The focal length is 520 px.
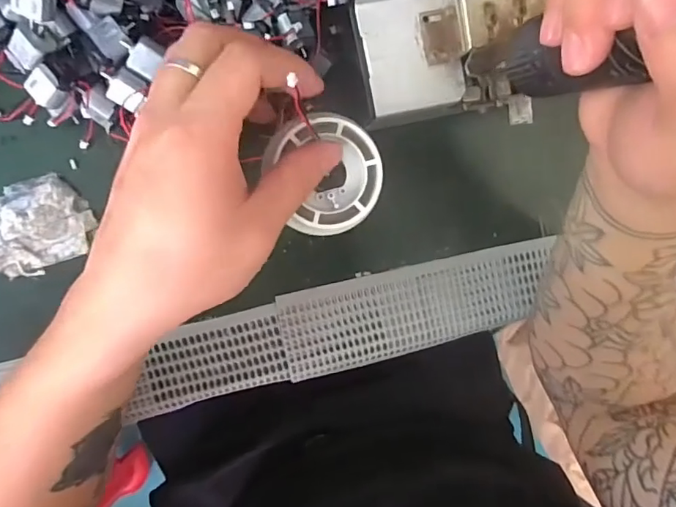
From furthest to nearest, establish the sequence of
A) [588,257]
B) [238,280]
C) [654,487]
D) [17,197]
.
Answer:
[17,197], [654,487], [588,257], [238,280]

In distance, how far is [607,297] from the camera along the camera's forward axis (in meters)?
0.261

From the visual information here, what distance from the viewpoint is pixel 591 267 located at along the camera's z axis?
0.835ft

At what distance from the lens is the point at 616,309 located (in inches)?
10.39

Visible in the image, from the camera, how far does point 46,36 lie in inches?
11.06

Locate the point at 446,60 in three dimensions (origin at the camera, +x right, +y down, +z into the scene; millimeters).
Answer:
(55, -97, 256)

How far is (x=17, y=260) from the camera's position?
325mm

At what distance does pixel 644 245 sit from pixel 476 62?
11.6cm

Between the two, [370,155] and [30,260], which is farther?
[30,260]

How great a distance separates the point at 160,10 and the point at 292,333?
0.692 ft

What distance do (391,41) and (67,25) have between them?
0.579 ft

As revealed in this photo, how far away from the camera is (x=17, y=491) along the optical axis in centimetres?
25.2

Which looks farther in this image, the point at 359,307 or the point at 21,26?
the point at 359,307

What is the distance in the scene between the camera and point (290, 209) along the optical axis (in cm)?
23.1

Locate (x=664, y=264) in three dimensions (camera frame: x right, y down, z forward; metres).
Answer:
(0.151, 0.005, 0.232)

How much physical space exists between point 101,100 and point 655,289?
0.305 metres

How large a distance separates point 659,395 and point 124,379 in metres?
0.306

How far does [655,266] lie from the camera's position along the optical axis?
0.763 feet

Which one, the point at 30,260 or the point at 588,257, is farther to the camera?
the point at 30,260

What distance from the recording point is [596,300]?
0.267 metres

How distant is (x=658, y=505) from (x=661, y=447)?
0.033 metres

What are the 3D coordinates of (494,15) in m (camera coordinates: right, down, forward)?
(0.071, -0.109, 0.231)

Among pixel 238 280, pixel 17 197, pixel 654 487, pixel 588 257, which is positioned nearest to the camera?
pixel 238 280
